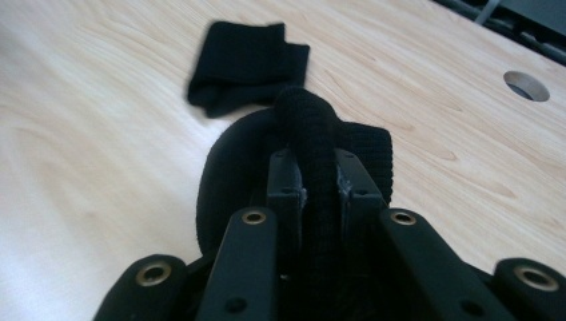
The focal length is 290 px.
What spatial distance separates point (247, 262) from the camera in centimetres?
5.7

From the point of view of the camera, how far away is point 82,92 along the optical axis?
8.74 inches

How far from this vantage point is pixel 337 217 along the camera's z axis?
0.273 ft

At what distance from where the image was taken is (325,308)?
0.076m

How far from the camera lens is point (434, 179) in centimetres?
22.6

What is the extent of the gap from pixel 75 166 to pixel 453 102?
0.324m

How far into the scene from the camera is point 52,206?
171mm

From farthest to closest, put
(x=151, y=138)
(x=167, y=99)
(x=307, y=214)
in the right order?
(x=167, y=99) > (x=151, y=138) > (x=307, y=214)

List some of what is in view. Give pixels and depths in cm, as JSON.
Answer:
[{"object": "black cloth", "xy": [305, 143], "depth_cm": 9.5}]

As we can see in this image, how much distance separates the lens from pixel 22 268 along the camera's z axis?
0.496 ft

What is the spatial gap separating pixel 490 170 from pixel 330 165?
21.8 cm

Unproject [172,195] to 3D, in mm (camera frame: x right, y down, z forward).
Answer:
(-70, 23, 186)

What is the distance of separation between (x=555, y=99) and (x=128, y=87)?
0.428m

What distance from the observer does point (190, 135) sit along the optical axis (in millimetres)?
215

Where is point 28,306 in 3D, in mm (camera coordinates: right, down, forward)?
(-125, 72, 142)

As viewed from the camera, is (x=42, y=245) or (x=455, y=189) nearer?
(x=42, y=245)

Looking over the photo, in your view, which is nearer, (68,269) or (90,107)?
(68,269)

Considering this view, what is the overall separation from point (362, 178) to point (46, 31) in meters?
0.312
